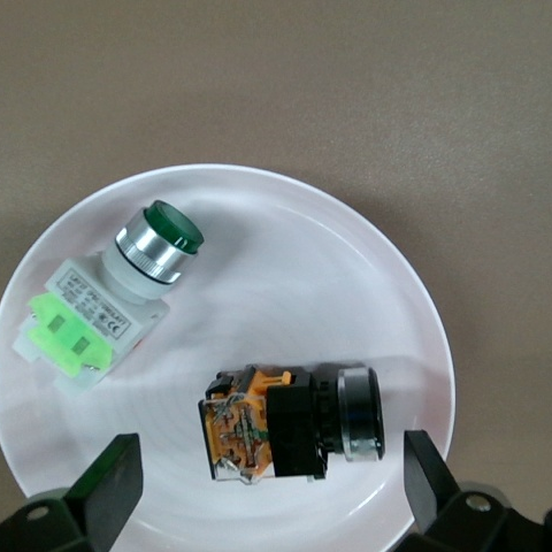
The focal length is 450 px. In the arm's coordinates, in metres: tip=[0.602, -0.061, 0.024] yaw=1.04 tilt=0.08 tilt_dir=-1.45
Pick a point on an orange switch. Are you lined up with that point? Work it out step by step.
Orange switch: at (289, 421)
Where the gripper would land: (272, 439)
Error right in the picture ≈ 0.006 m
Error up in the picture ≈ 0.007 m
Picture right, in the arm's axes = (cos(yaw), sin(yaw)) = (cos(1.04), sin(1.04)) = (0.506, 0.862)
Picture up, in the arm's axes = (-sin(yaw), cos(yaw)) = (-0.862, 0.506)
Move = error right × picture right + error up × picture up = 0.006 × (0.506, 0.862) + 0.007 × (-0.862, 0.506) = (-0.003, 0.009) m
Target = tip + move = (0.602, -0.061) + (-0.003, 0.009) = (0.599, -0.052) m
Distance to move = √((-0.003)² + 0.009²) = 0.009 m
Lined up (within 0.02 m)? 0.009 < 0.02, so yes
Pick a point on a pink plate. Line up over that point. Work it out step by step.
Pink plate: at (414, 298)
Where the gripper would land: (272, 439)
Error right in the picture ≈ 0.054 m
Error up in the picture ≈ 0.050 m
Picture right, in the arm's axes = (cos(yaw), sin(yaw)) = (cos(1.04), sin(1.04)) = (0.506, 0.862)
Picture up, in the arm's axes = (-sin(yaw), cos(yaw)) = (-0.862, 0.506)
Move = error right × picture right + error up × picture up = 0.054 × (0.506, 0.862) + 0.050 × (-0.862, 0.506) = (-0.016, 0.072) m
Target = tip + move = (0.602, -0.061) + (-0.016, 0.072) = (0.586, 0.011) m
Distance to move = √((-0.016)² + 0.072²) = 0.074 m
Lined up before moving (within 0.02 m)? 0.074 ≥ 0.02, so no
